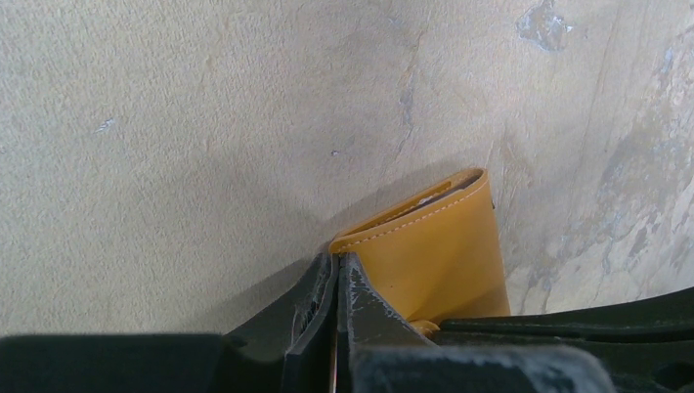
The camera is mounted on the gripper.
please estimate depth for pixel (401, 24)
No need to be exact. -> Approximately 15 centimetres
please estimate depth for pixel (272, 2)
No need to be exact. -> Approximately 13 centimetres
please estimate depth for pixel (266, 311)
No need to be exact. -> Approximately 9 centimetres
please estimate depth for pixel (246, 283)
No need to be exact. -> Approximately 15 centimetres
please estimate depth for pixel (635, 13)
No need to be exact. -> Approximately 22 centimetres
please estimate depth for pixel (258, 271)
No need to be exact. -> Approximately 15 centimetres
